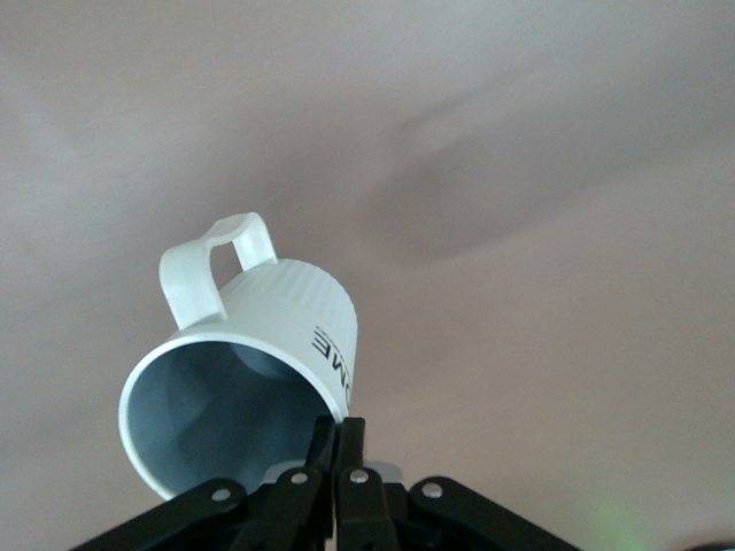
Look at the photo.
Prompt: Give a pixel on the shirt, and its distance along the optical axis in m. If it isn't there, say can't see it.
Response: can't see it

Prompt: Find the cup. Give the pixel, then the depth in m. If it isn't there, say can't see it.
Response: (276, 321), 0.16 metres

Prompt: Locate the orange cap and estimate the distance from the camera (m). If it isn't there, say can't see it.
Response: can't see it

